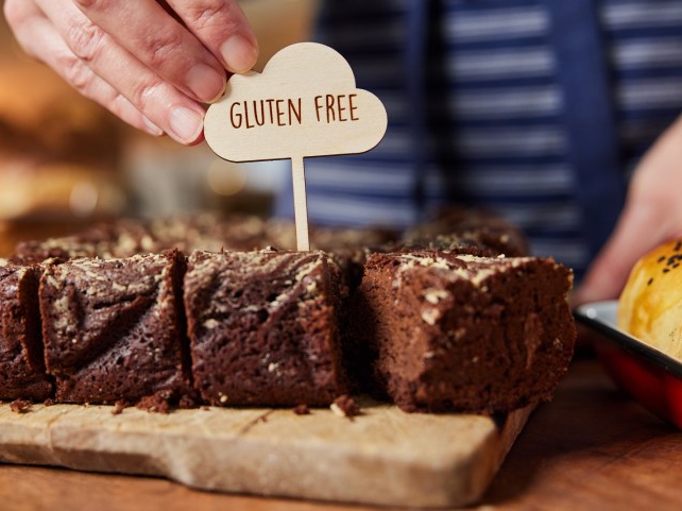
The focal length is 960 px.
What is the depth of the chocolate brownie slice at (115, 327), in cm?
32.9
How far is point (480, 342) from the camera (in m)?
0.306
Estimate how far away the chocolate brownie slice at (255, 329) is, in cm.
31.8
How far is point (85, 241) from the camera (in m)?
0.400
